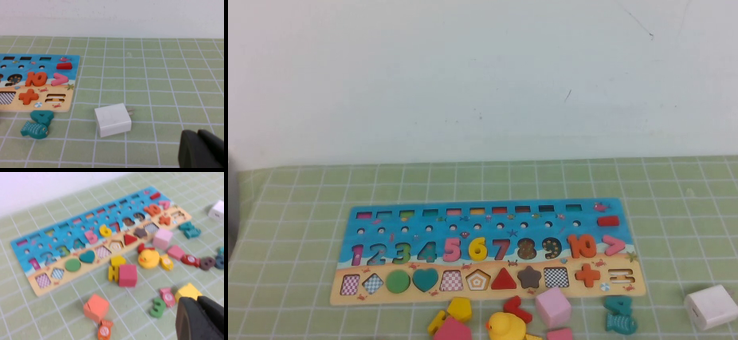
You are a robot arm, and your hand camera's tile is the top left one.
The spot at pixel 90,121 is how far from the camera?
~375 mm
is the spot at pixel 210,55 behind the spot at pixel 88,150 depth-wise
yes
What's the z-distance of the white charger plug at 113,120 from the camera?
~341 mm
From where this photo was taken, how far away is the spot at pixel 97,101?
~412 mm
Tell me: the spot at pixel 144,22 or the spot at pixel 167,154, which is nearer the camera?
the spot at pixel 167,154
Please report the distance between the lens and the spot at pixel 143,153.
~333 mm
